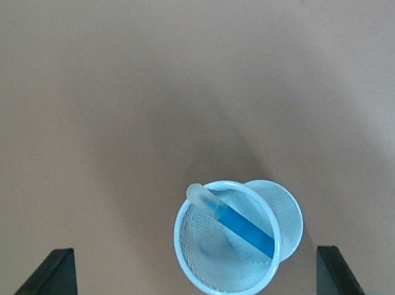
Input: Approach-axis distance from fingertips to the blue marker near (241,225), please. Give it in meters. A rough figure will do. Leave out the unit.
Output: 0.16
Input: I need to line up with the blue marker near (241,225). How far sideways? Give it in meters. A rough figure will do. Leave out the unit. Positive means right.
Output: 0.03
